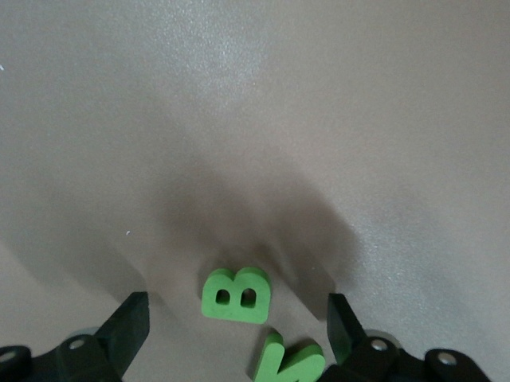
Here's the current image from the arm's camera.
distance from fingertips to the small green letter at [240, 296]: 2.7 cm
